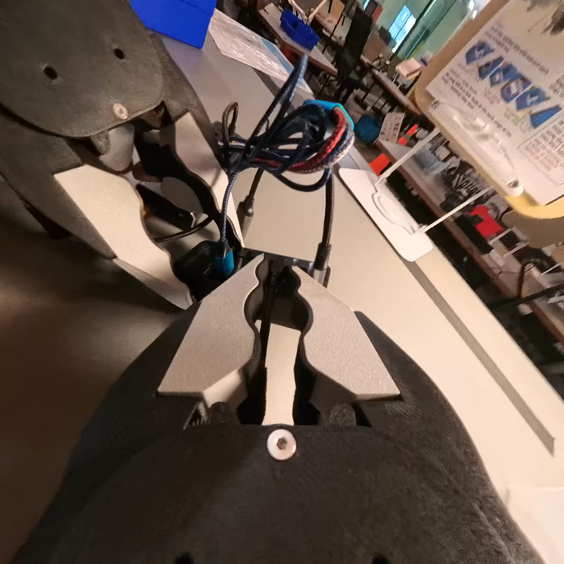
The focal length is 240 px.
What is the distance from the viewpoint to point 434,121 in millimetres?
425

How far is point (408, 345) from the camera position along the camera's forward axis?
297 millimetres

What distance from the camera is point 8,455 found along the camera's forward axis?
10.6cm

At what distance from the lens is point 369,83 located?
4081 mm

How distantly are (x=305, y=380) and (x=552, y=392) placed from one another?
655 mm

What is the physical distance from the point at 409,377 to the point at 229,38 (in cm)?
74.8

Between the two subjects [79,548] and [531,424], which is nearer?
[79,548]

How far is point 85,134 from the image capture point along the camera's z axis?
0.101 meters

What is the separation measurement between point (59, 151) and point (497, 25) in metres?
0.607

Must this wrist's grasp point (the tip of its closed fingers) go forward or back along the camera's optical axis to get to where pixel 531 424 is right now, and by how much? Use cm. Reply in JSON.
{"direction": "forward", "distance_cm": 19.8}

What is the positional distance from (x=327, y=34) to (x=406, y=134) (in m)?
2.406

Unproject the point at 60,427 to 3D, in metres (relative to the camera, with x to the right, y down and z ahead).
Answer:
(-0.111, 0.073, 0.118)

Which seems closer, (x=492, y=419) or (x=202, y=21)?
(x=492, y=419)

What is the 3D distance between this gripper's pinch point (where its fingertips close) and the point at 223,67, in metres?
0.496

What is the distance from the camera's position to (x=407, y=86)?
4.479 meters

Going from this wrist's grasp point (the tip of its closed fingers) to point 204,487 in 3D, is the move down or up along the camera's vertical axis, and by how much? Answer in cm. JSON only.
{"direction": "down", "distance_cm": 5.2}

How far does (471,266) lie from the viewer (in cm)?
139.5

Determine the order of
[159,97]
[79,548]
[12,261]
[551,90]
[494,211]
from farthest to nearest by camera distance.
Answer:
[494,211]
[551,90]
[12,261]
[159,97]
[79,548]

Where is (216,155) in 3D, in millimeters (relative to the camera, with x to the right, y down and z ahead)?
(-43, -83, 155)

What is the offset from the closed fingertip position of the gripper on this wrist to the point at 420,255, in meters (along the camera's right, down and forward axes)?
(0.266, -0.037, 0.299)

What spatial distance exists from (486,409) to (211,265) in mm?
396

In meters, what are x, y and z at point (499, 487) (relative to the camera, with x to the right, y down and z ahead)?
(0.232, 0.219, 0.252)

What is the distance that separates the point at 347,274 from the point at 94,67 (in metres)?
0.279

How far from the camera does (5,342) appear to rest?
0.406 feet

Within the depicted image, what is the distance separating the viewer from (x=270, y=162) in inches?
5.30

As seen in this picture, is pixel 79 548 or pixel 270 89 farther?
pixel 270 89

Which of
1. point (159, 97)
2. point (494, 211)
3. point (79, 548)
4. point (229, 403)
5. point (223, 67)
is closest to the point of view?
point (79, 548)
